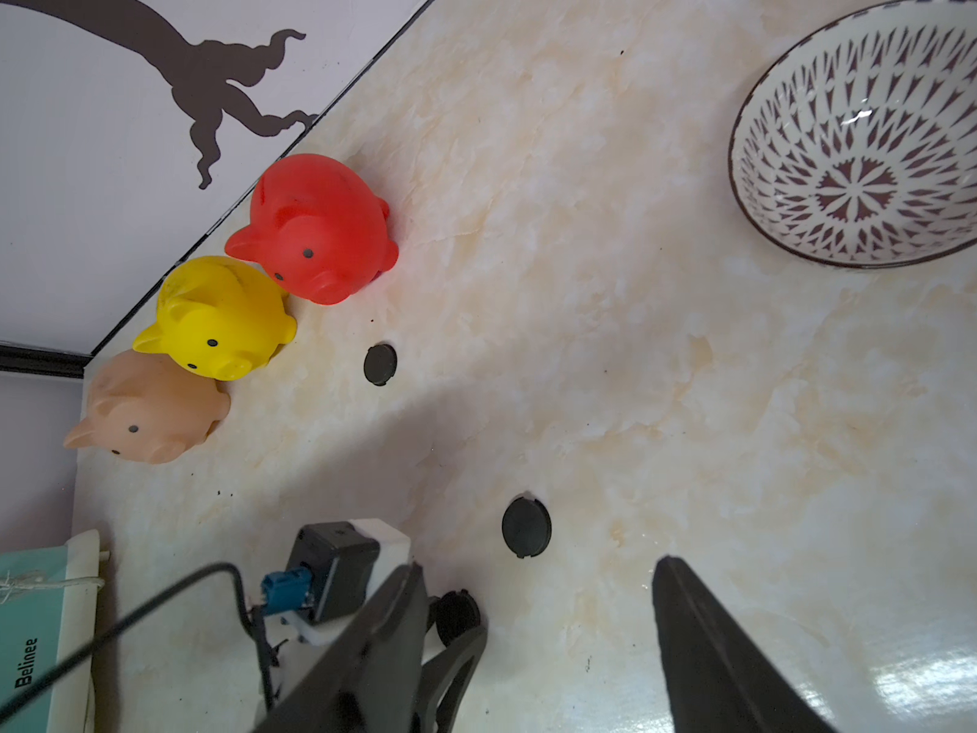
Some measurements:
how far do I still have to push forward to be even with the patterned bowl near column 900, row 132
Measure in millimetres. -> 169 mm
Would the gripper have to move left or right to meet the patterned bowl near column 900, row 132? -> right
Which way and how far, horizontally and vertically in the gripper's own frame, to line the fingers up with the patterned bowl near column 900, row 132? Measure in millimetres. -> 180 mm right / 88 mm up
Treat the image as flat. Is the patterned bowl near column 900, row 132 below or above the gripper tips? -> above
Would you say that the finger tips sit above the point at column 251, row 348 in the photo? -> no
